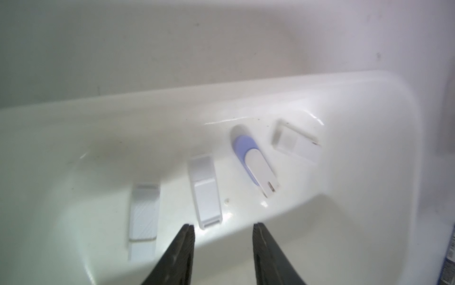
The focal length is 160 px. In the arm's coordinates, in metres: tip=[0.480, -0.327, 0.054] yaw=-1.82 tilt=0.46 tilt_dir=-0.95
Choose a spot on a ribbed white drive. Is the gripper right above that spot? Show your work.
Ribbed white drive: pixel (145, 212)
Going straight down, the gripper lands at: (212, 201)
Offset right in the picture ≈ -0.049 m
Offset up in the picture ≈ -0.001 m
Picture right, in the arm's axes = (cos(yaw), sin(yaw)) = (cos(-1.82), sin(-1.82)) = (-0.247, -0.969)
Picture up, in the arm's axes = (-sin(yaw), cos(yaw)) = (0.969, -0.247)
Move = offset right × picture right + offset up × picture up = -0.049 × (-0.247, -0.969) + (-0.001) × (0.969, -0.247) = (0.011, 0.048) m
Goal = tip + move = (0.480, -0.327) + (0.011, 0.048) = (0.491, -0.279) m
Distance to move = √(0.011² + 0.048²) = 0.049 m
Lined up (within 0.02 m)? 0.049 ≥ 0.02, so no
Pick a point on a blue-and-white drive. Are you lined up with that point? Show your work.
Blue-and-white drive: pixel (254, 163)
Going straight down, the gripper lands at: (212, 201)
Offset right in the picture ≈ 0.036 m
Offset up in the picture ≈ 0.028 m
Picture right, in the arm's axes = (cos(yaw), sin(yaw)) = (cos(-1.82), sin(-1.82)) = (-0.247, -0.969)
Picture up, in the arm's axes = (-sin(yaw), cos(yaw)) = (0.969, -0.247)
Move = offset right × picture right + offset up × picture up = 0.036 × (-0.247, -0.969) + 0.028 × (0.969, -0.247) = (0.018, -0.042) m
Goal = tip + move = (0.480, -0.327) + (0.018, -0.042) = (0.498, -0.369) m
Distance to move = √(0.018² + (-0.042)²) = 0.046 m
Lined up (within 0.02 m)? 0.046 ≥ 0.02, so no
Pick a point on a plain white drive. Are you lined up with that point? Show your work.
Plain white drive: pixel (206, 190)
Going straight down, the gripper lands at: (212, 201)
Offset right in the picture ≈ -0.005 m
Offset up in the picture ≈ 0.010 m
Picture right, in the arm's axes = (cos(yaw), sin(yaw)) = (cos(-1.82), sin(-1.82)) = (-0.247, -0.969)
Picture up, in the arm's axes = (-sin(yaw), cos(yaw)) = (0.969, -0.247)
Move = offset right × picture right + offset up × picture up = -0.005 × (-0.247, -0.969) + 0.010 × (0.969, -0.247) = (0.011, 0.002) m
Goal = tip + move = (0.480, -0.327) + (0.011, 0.002) = (0.491, -0.325) m
Distance to move = √(0.011² + 0.002²) = 0.011 m
Lined up (within 0.02 m)? 0.011 < 0.02, so yes
